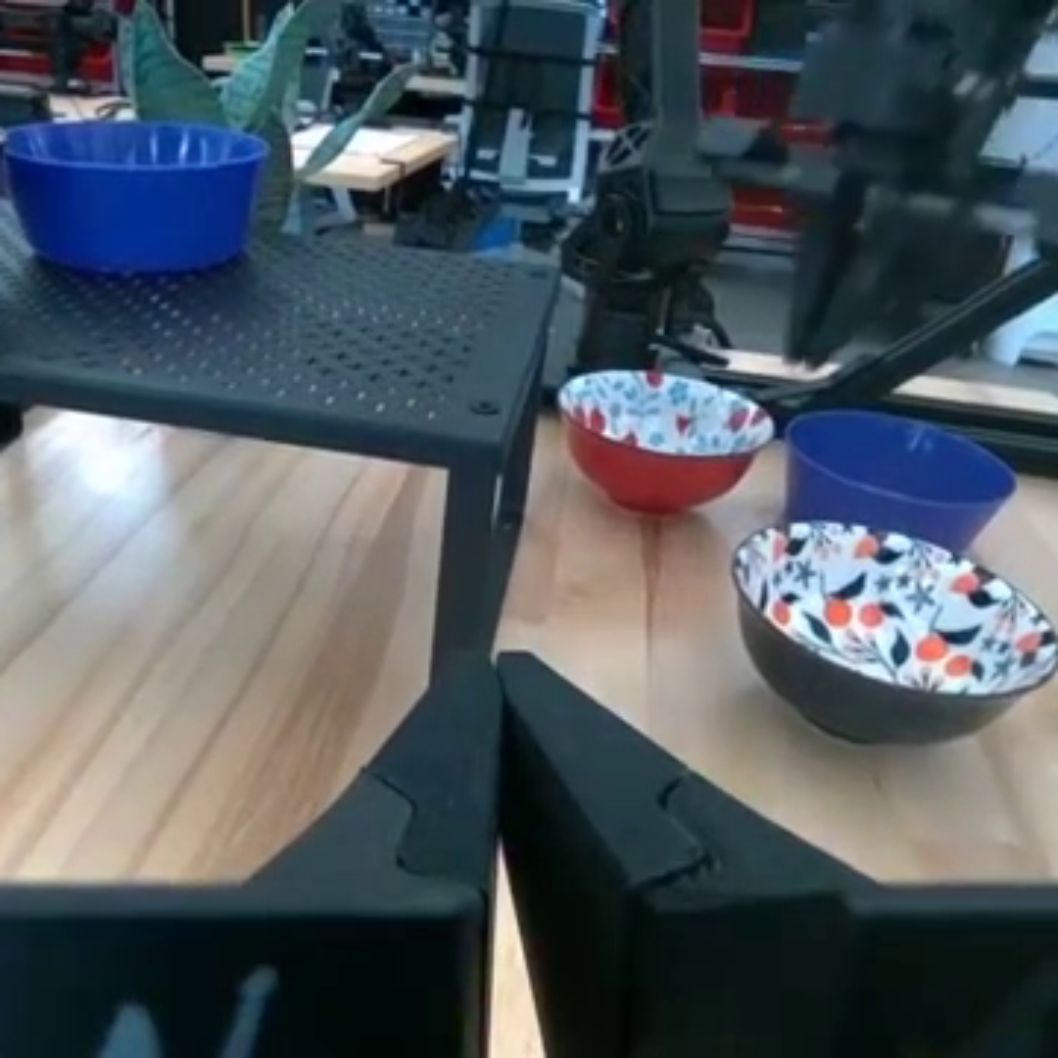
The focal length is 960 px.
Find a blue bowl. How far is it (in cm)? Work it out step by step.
Position in the image: (133, 189)
Edges: (13, 196), (257, 196)
Span in pixels = 257 - 13 = 244 px
Physical span ≈ 9.9 cm
Depth = focal length × physical span / span in pixels = 960 × 9.9 / 244 = 39.0 cm
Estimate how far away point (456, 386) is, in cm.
31.5
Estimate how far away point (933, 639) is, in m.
0.41
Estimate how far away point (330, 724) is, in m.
0.37
